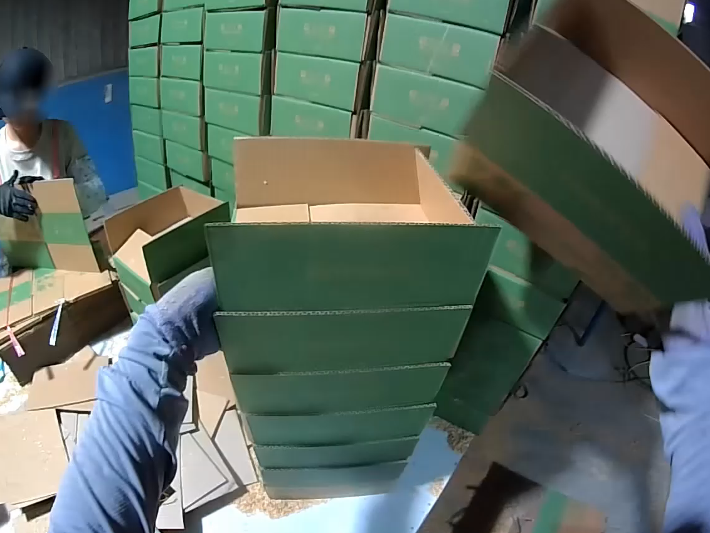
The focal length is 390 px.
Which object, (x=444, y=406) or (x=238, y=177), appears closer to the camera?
(x=238, y=177)

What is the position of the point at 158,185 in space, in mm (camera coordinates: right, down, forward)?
(-606, -247, 1057)

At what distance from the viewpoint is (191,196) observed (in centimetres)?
92.3

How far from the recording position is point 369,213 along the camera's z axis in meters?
0.486

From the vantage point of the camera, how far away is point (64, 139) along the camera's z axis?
2.961 feet

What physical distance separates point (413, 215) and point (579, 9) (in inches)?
12.79

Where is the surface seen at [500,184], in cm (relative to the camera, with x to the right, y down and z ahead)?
(12.5, -7.1, 31.3)

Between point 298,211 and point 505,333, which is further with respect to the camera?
point 505,333

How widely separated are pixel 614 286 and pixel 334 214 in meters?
0.334

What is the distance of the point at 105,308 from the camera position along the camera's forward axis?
32.98 inches

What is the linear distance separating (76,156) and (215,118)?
58.2 cm

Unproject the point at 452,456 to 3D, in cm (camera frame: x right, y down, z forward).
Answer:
(21.2, 41.8, 75.3)

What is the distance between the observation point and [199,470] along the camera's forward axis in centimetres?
63.0

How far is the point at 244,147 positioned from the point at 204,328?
0.231 meters

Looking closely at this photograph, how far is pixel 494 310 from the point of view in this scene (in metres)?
0.664

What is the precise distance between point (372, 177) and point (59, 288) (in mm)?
889

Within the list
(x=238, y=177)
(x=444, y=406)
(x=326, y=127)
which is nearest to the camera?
(x=238, y=177)

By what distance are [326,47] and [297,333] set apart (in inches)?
19.32

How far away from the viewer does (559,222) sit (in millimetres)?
296

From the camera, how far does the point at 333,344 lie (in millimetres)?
373

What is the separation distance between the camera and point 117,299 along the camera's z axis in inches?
33.69

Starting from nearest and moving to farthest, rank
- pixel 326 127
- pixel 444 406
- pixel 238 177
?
pixel 238 177
pixel 326 127
pixel 444 406
